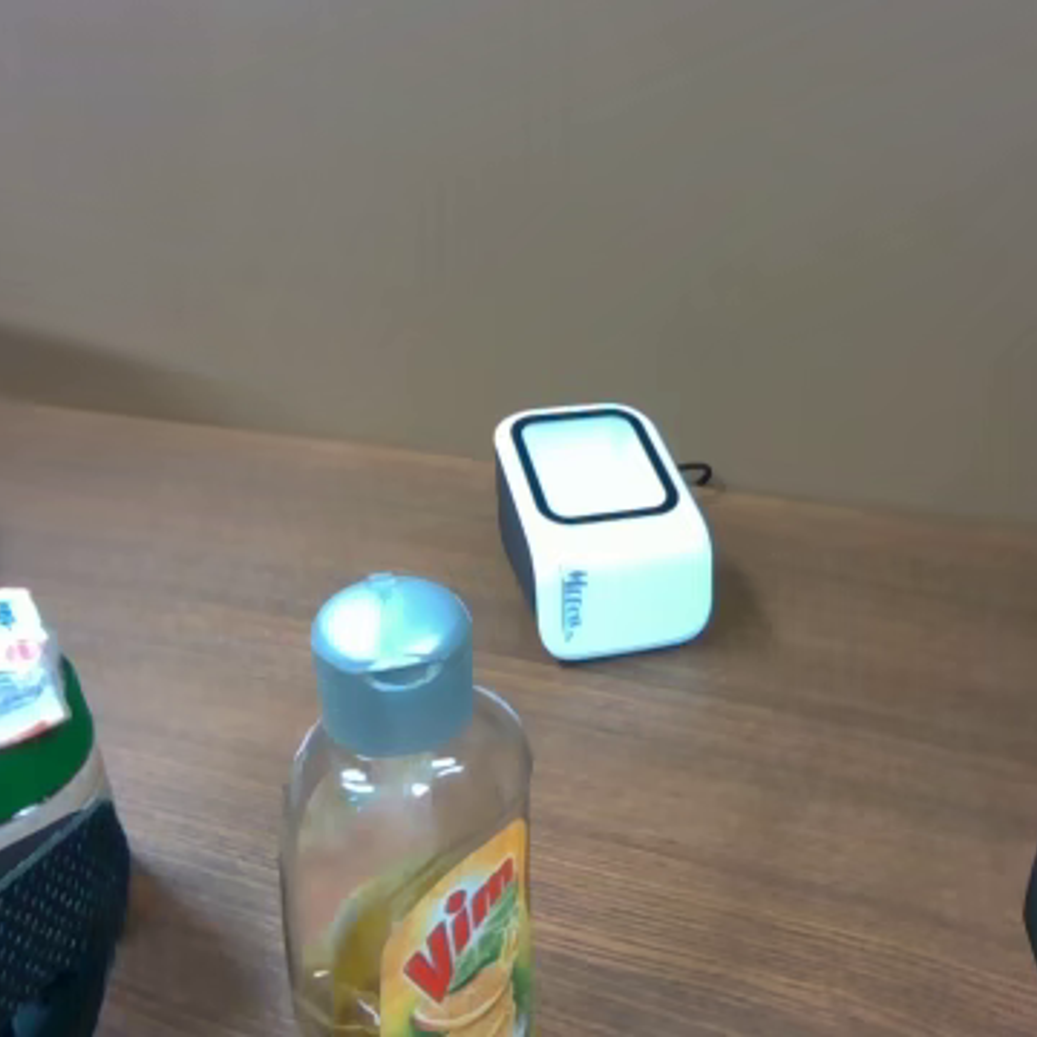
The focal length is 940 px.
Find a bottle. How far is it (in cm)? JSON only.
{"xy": [404, 839], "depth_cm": 18.5}
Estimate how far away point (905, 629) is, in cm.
48.5
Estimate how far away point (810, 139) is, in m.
0.530
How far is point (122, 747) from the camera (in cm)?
39.1
